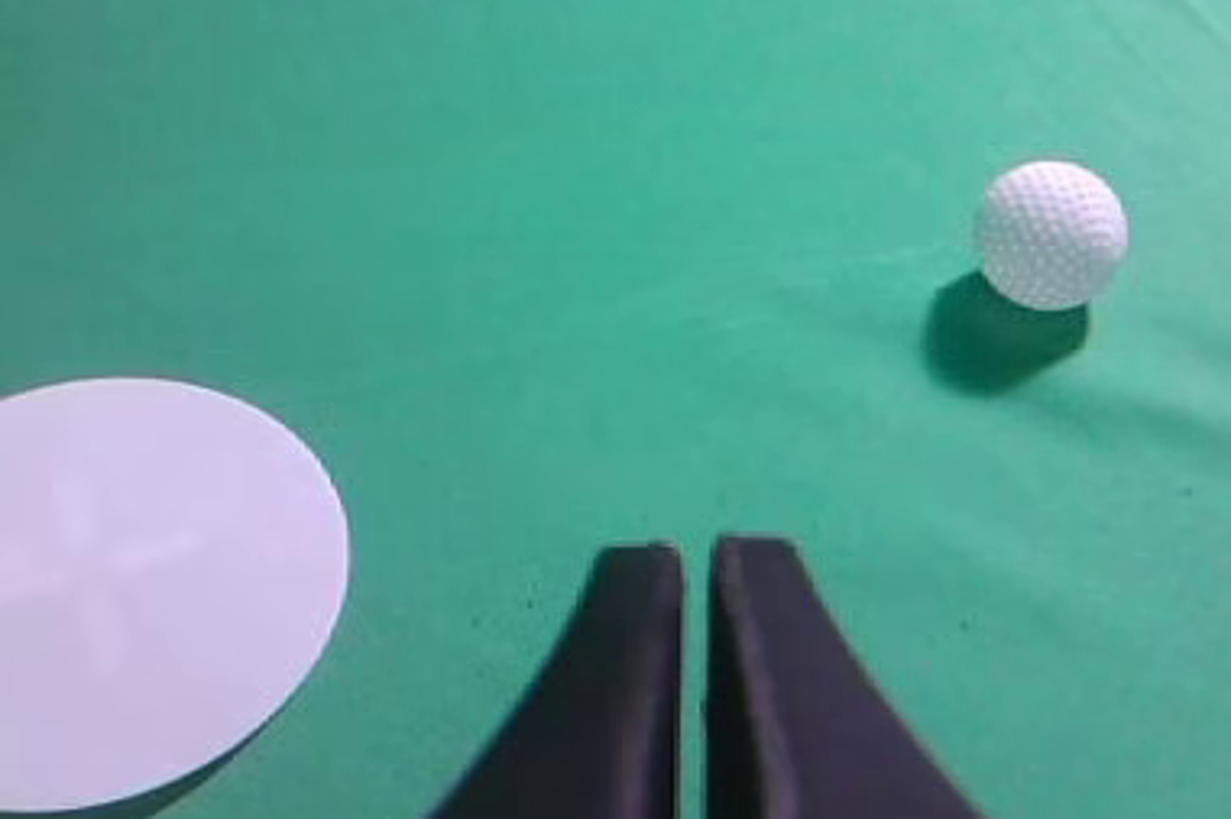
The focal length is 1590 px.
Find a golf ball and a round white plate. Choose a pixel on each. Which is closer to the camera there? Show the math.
Golf ball: at (1051, 224), depth: about 41.0 cm
Round white plate: at (85, 587), depth: about 37.2 cm
Depths: 37.2 < 41.0
Closer to the camera: round white plate
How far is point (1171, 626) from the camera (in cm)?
36.1
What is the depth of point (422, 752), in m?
0.34
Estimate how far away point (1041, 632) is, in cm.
36.1
